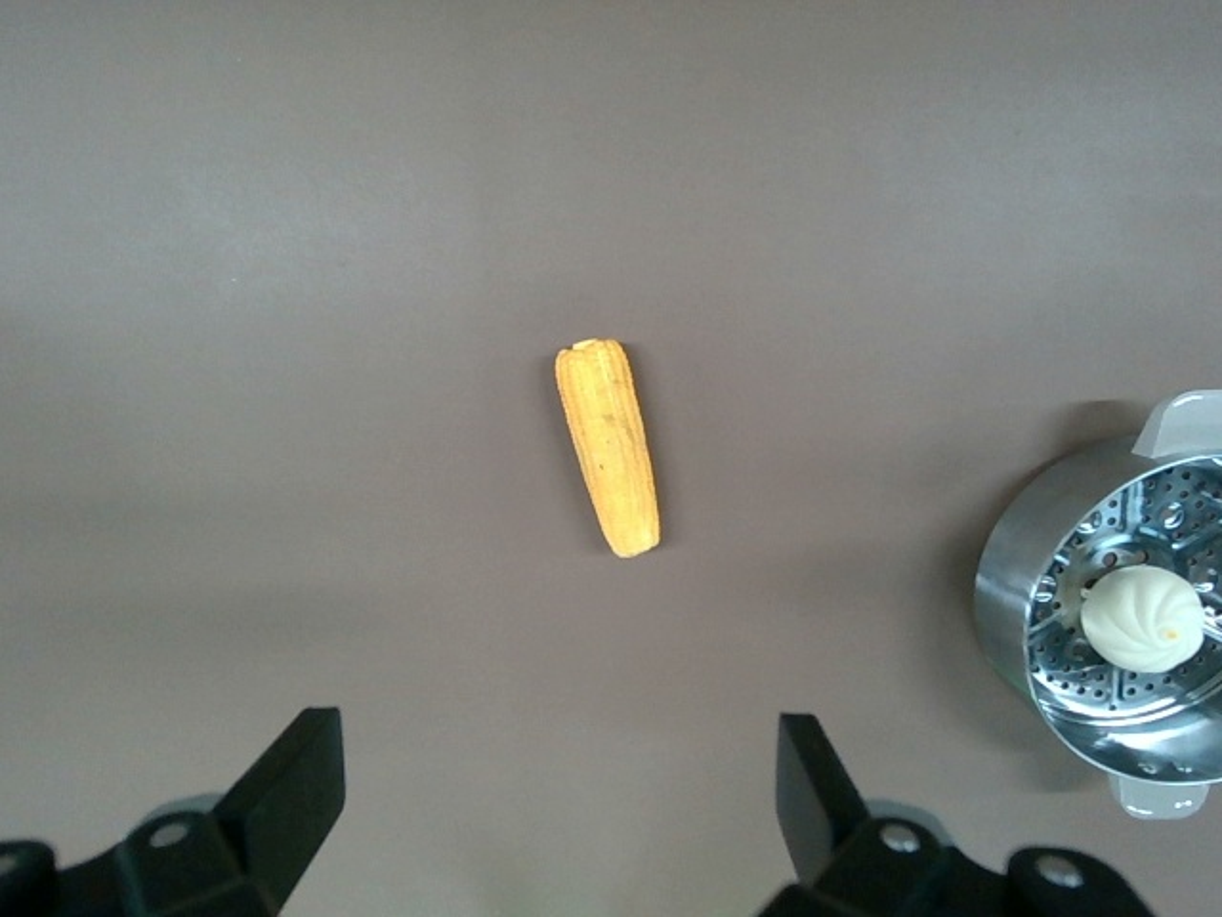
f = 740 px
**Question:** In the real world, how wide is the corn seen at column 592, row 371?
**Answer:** The corn seen at column 592, row 371: about 1.9 inches.

